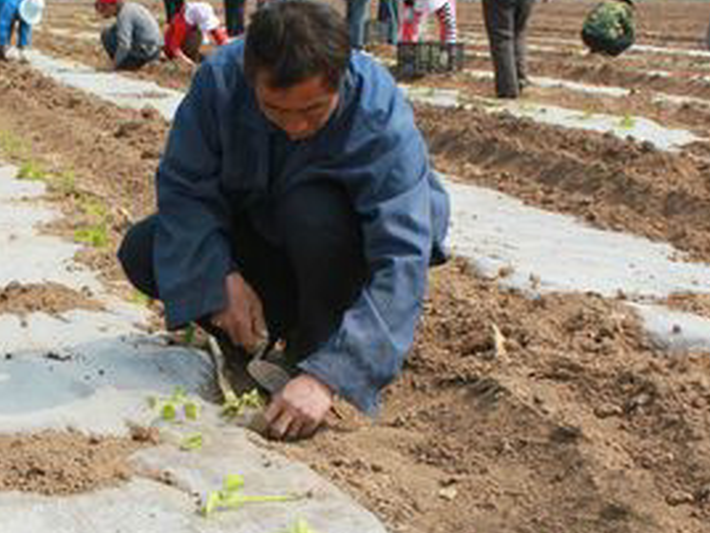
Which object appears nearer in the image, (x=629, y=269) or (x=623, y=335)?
(x=623, y=335)

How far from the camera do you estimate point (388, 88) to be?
291 centimetres

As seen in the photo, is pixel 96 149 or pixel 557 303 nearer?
pixel 557 303

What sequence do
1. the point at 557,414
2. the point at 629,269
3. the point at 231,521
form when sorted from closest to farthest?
the point at 231,521 → the point at 557,414 → the point at 629,269

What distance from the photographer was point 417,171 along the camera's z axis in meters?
2.95

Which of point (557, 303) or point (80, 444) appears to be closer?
point (80, 444)

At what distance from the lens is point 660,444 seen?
2883 mm

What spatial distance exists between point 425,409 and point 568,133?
4417mm

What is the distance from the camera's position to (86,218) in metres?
5.16

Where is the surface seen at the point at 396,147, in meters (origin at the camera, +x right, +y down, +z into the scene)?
(0.09, -0.28, 2.89)

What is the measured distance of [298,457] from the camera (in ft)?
9.12

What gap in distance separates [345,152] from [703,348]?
1.28 m

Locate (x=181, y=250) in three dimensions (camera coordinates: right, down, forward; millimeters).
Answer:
(-430, -39, 2971)

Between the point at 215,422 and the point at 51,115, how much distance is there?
6338mm

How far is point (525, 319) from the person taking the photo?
379cm

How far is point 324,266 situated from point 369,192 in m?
0.24

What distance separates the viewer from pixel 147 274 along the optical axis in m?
3.29

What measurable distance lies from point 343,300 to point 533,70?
9457 mm

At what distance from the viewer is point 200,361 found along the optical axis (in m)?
3.33

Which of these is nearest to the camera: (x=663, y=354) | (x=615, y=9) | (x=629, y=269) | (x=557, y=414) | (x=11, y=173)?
(x=557, y=414)

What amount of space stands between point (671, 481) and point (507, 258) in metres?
2.04

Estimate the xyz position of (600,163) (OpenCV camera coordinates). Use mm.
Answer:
(1247, -536, 6444)

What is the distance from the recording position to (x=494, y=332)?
11.6ft
